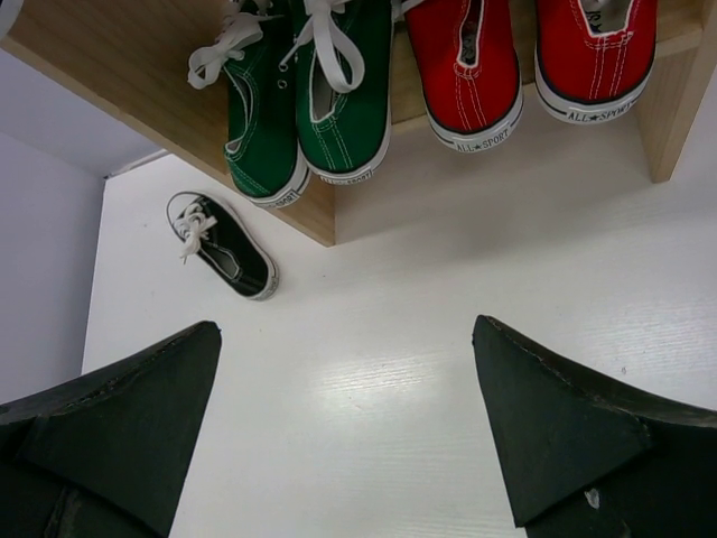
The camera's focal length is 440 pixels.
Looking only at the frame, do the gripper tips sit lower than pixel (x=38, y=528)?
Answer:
no
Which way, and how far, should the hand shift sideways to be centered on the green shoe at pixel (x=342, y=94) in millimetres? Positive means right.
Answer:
-6
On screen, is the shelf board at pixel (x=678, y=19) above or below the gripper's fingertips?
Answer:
above
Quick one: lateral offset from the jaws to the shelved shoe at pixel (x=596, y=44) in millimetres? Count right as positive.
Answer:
123
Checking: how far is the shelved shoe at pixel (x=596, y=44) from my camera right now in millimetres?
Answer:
217
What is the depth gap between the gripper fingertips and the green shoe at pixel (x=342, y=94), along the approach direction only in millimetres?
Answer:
186
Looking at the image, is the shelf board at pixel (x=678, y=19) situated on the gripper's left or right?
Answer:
right
